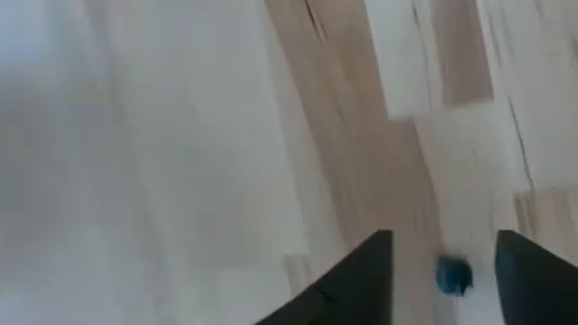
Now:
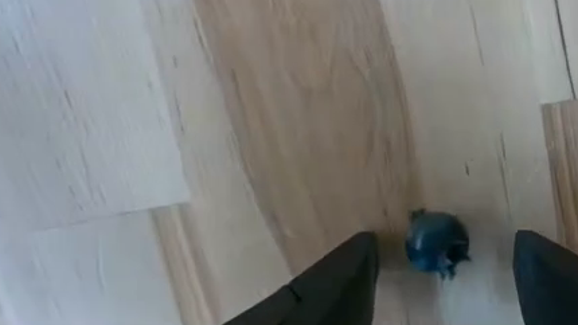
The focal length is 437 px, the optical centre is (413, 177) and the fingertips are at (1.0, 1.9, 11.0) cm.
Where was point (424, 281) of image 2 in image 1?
[445, 298]
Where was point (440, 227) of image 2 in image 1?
[455, 268]
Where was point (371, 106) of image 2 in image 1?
[415, 197]
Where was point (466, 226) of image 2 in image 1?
[471, 267]
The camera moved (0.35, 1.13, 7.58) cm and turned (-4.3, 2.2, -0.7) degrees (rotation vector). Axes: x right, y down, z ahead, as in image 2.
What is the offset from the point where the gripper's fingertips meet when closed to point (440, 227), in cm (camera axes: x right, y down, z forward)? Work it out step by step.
In image 1: (455, 268)
Lens distortion: small
Without the rotation = (455, 268) rotated by (4.3, -2.2, 0.7) degrees = (437, 234)
Shift in y = 234 - 227 = 7 px, too small to triangulate
Estimated depth: about 10.5 cm
Right of the camera = (x - centre x) * depth / focal length = (440 - 413) * 10.5 / 437 = 0.6 cm
Down from the camera = (y - centre y) * depth / focal length = (227 - 177) * 10.5 / 437 = 1.2 cm
Offset = (right, down, depth) - fingertips = (0.6, 1.2, 10.5) - (1.0, 1.9, 11.0) = (-0.4, -0.7, -0.5) cm
Between the fingers? yes
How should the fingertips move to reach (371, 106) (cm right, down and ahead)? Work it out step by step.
In image 1: (415, 197)
Lens distortion: small
Without the rotation = (415, 197) rotated by (4.3, -2.2, 0.7) degrees = (398, 164)
Shift in y = 164 - 106 = 58 px
Pixels from centre = 164 - 177 = -13 px
Depth = (focal length * move down - pixels from centre * move ahead) / shift = (437 * 1.13 - (-13) * 7.58) / 58 = (493.81 - (-98.54)) / 58 = 592.35 / 58 = 10.2 cm
Right of the camera = (x - centre x) * depth / focal length = (371 - 413) * 10.2 / 437 = -1.0 cm
Down from the camera = (y - centre y) * depth / focal length = (106 - 177) * 10.2 / 437 = -1.7 cm
Offset = (right, down, depth) - fingertips = (-1.0, -1.7, 10.2) - (1.0, 1.9, 11.0) = (-2.0, -3.6, -0.8) cm
Between the fingers? no
